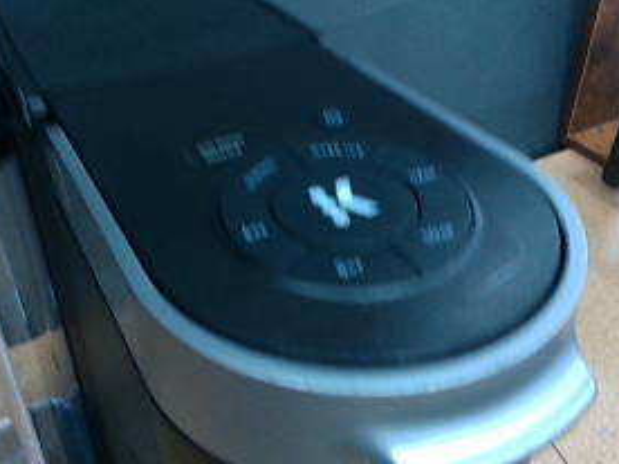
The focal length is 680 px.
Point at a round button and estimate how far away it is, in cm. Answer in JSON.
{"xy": [346, 211], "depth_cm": 17.7}
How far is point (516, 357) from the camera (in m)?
0.14
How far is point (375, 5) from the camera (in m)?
0.63
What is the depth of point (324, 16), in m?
0.61
